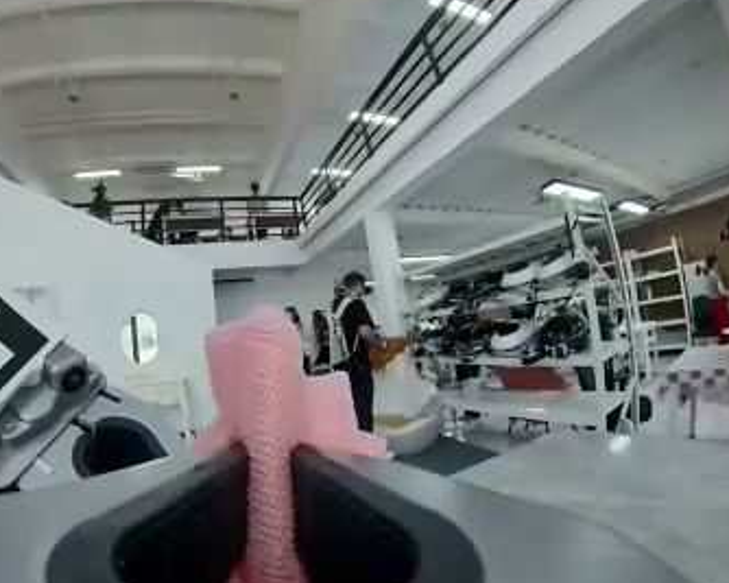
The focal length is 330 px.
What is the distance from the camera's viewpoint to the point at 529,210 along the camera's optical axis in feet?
18.501

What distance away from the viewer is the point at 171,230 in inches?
203.48

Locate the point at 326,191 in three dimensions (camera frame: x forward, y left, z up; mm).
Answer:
(5686, 626, 1774)

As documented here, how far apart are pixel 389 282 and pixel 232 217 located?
11.672ft

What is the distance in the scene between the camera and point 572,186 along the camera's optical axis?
366.9cm

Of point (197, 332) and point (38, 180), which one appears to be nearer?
point (197, 332)

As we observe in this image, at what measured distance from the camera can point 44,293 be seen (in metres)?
2.634

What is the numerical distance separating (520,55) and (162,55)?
5.866m

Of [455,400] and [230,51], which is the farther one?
[230,51]

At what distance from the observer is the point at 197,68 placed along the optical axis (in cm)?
478.7

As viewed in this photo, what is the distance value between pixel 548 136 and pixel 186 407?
4849 mm

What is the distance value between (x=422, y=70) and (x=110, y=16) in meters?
4.919

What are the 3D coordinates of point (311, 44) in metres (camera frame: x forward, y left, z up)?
(4.860, 0.695, 4.243)

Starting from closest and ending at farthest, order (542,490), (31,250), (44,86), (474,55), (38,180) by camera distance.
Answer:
(542,490), (474,55), (31,250), (44,86), (38,180)

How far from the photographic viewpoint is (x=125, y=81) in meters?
4.420

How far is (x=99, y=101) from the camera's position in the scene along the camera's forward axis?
178.29 inches

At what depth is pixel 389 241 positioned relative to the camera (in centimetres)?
385.2

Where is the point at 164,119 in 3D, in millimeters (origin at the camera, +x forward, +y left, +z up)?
(5623, 4047, 3754)

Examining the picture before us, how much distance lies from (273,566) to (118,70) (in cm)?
702.2

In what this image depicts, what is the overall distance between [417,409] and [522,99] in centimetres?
259.3

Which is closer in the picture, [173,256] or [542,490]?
[542,490]

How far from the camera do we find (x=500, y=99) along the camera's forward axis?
7.089ft

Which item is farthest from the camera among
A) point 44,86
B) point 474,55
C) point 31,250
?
point 44,86
